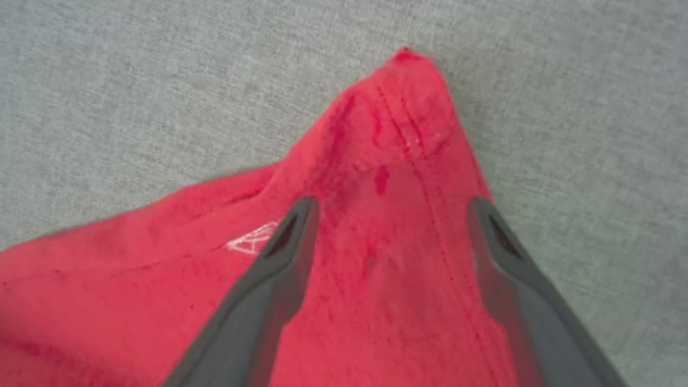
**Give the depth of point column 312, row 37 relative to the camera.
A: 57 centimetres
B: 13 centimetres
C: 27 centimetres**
B: 13 centimetres

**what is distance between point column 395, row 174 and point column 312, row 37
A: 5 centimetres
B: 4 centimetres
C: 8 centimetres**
A: 5 centimetres

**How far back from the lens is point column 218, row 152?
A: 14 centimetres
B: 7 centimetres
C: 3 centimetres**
A: 14 centimetres

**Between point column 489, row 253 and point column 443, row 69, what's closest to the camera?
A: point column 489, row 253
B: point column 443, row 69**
A: point column 489, row 253

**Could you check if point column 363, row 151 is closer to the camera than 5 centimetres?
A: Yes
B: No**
B: No

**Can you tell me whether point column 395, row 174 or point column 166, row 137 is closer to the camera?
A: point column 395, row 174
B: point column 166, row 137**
A: point column 395, row 174

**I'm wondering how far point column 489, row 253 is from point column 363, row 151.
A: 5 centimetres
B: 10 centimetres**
A: 5 centimetres

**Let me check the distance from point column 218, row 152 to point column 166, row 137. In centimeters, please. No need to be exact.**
2 centimetres

